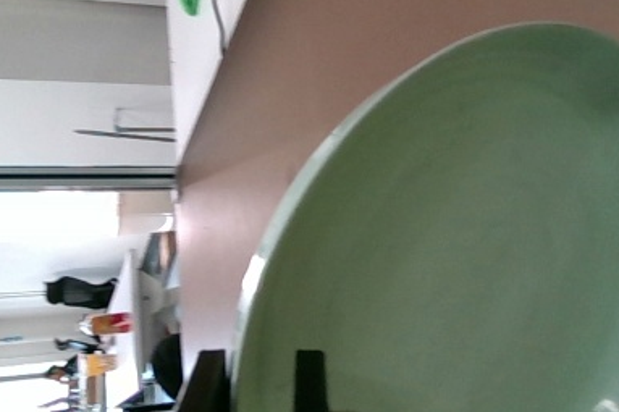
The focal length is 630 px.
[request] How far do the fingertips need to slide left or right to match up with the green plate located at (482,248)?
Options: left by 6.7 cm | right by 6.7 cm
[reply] right by 6.7 cm
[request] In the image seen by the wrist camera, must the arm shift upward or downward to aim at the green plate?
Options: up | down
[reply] up
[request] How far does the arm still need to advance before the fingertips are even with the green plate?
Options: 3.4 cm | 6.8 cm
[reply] 3.4 cm
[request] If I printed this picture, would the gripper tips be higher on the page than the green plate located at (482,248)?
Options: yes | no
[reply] no
